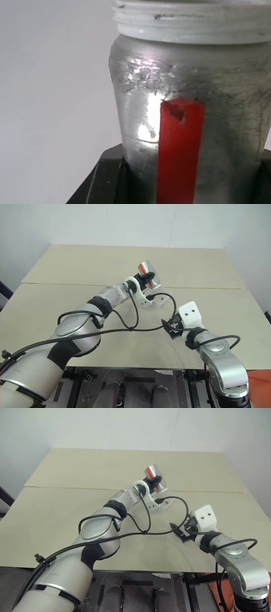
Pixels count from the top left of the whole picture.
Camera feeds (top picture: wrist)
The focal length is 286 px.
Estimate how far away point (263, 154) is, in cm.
8.3
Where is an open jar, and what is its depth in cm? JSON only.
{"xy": [195, 142], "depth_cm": 6.5}
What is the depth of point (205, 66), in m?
0.060
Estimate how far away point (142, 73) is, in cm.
6.3
